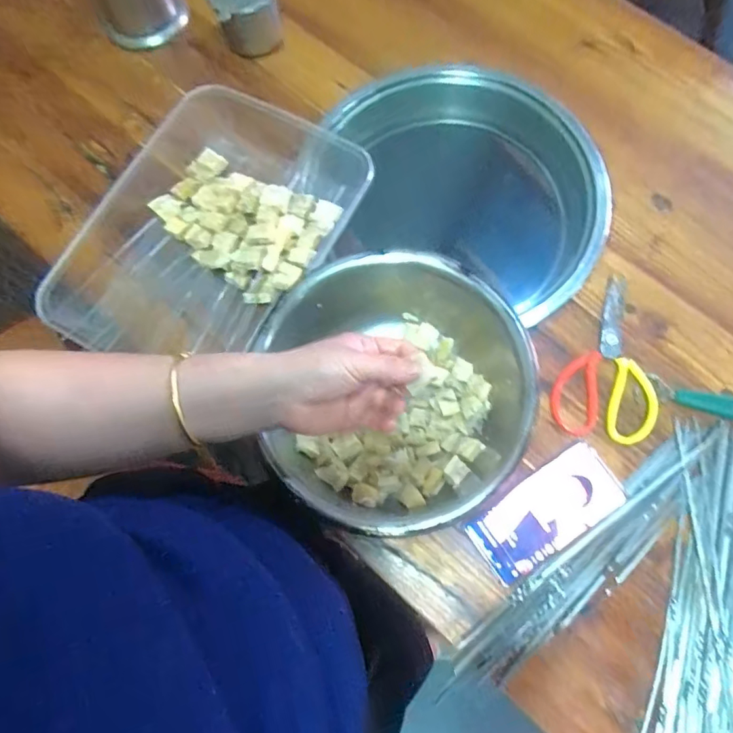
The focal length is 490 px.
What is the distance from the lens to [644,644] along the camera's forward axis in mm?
457

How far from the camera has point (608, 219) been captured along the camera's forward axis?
1.998 ft

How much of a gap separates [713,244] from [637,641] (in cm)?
46.9

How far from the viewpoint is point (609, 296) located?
577mm

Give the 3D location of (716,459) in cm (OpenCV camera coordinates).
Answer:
(38.0, 10.2, 50.7)

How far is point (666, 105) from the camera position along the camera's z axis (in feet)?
2.21

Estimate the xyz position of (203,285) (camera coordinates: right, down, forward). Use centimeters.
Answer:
(-18.7, -8.9, 60.0)

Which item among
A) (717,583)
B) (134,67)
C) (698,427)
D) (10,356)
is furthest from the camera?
(134,67)

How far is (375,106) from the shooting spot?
0.69 metres

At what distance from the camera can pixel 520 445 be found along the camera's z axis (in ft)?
1.41

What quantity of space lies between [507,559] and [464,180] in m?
0.61

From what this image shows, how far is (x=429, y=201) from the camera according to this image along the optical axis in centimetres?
88.5

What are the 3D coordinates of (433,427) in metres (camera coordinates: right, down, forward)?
(0.073, 0.068, 0.524)

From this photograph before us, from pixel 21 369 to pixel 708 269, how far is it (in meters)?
0.69

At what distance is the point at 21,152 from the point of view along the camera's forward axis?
2.382 feet

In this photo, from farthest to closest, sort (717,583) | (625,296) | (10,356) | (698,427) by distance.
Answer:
(625,296)
(698,427)
(717,583)
(10,356)

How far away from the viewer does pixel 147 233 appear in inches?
24.65

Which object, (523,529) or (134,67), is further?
(134,67)

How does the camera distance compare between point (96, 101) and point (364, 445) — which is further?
point (96, 101)

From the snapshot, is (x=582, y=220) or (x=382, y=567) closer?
(x=382, y=567)

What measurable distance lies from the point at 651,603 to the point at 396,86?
68.4 cm

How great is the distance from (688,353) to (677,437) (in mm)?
101

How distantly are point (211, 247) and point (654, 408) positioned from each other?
532 millimetres
